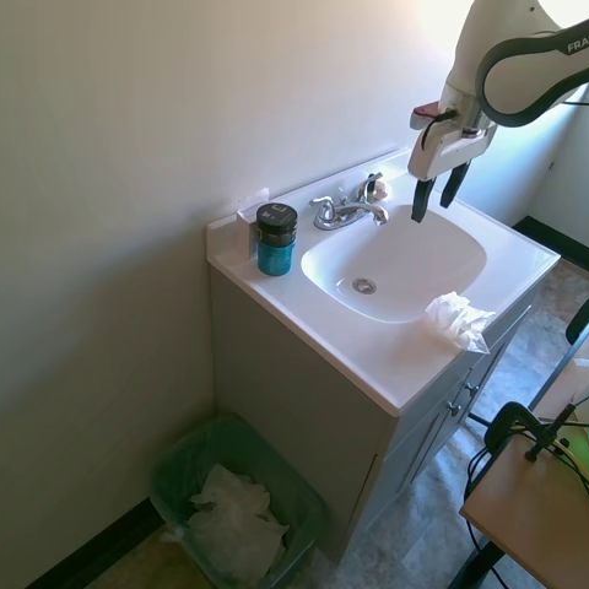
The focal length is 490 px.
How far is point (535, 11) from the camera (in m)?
0.62
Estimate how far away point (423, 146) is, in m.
0.71
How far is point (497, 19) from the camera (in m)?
0.63
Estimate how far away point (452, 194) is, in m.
0.87
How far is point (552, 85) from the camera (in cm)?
55.3
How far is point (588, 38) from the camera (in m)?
0.52
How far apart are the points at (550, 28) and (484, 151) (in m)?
0.24
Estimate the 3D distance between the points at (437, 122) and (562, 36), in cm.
19.2
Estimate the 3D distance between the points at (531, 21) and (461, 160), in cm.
21.7
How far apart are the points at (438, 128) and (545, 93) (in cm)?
17.2
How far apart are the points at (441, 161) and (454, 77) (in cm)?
11.6
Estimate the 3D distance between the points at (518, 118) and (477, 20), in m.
0.16
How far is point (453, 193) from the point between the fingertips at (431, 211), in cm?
5.1
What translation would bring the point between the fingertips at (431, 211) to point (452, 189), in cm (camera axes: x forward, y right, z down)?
-0.1, 3.7, -3.9
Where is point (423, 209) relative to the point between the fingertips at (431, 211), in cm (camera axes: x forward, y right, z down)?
-5.5, -2.4, 0.5
